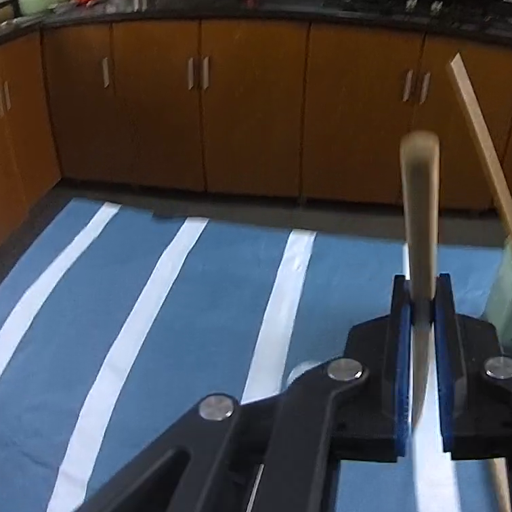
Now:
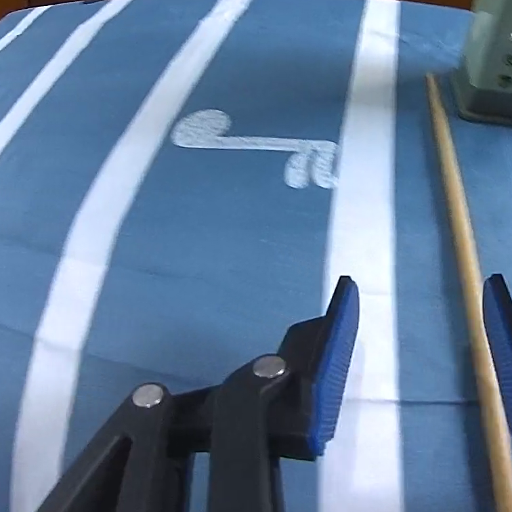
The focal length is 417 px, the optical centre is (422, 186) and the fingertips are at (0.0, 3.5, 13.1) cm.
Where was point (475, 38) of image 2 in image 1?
[495, 302]
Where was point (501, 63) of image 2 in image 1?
out of view
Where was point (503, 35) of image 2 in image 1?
out of view
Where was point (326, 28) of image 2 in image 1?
[376, 279]
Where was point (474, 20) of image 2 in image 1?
[494, 287]
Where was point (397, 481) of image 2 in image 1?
out of view
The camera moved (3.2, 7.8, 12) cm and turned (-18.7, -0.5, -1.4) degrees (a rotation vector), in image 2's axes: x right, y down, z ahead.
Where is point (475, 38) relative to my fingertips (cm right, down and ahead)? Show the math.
Same point in image 1: (495, 302)
Lens distortion: too large to triangulate
Depth by eye: about 23.1 cm
Right of the camera: about 3.1 cm
Down from the camera: about -8.6 cm
From the fingertips = (right, down, depth) - fingertips = (3.1, -8.6, 23.1) - (0.0, 3.5, 13.1) = (3.1, -12.1, 10.0) cm
Between the fingers? no
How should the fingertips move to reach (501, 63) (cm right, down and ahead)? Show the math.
Same point in image 1: out of view, so can't triangulate
Depth by eye: about 21.9 cm
Right of the camera: about 4.4 cm
Down from the camera: about -6.8 cm
From the fingertips = (right, down, depth) - fingertips = (4.4, -6.8, 21.9) - (0.0, 3.5, 13.1) = (4.4, -10.3, 8.8) cm
Between the fingers? no
